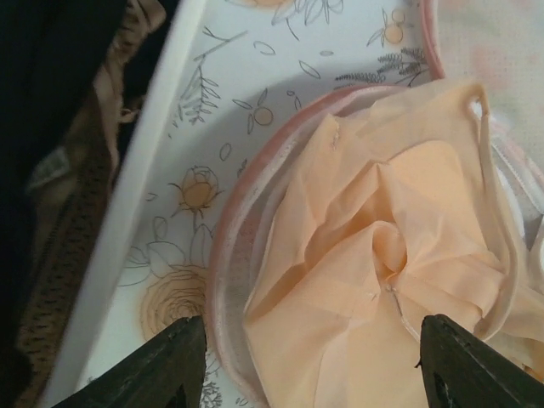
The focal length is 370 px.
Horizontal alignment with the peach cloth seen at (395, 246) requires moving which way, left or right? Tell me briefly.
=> The peach cloth seen at (395, 246)? right.
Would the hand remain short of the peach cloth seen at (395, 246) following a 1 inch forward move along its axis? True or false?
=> True
